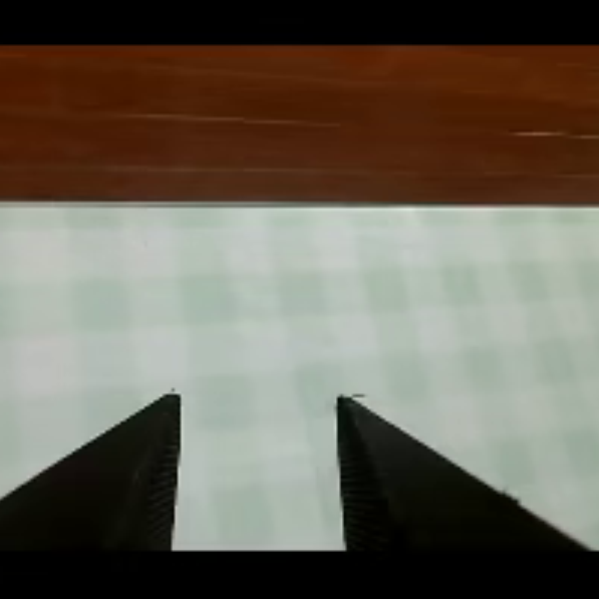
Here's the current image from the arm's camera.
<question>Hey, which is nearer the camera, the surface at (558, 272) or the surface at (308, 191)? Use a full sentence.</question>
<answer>Comparing the surface at (558, 272) with the surface at (308, 191), the nearer to the camera is the surface at (308, 191).</answer>
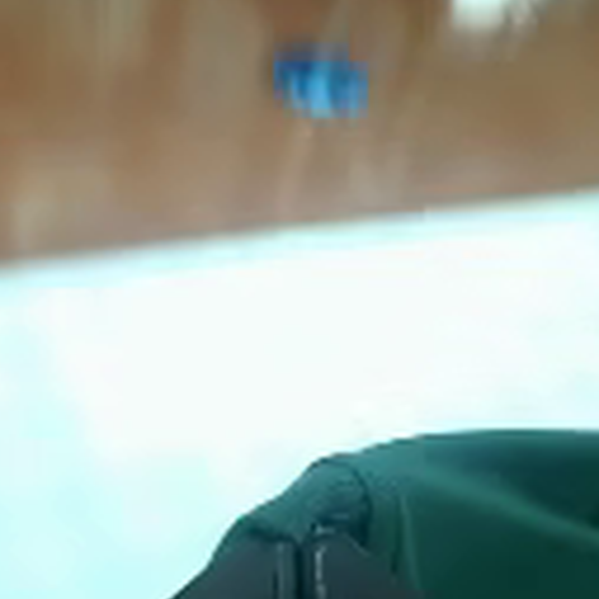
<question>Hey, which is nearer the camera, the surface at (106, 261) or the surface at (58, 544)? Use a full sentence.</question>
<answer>Comparing the surface at (106, 261) with the surface at (58, 544), the nearer to the camera is the surface at (58, 544).</answer>
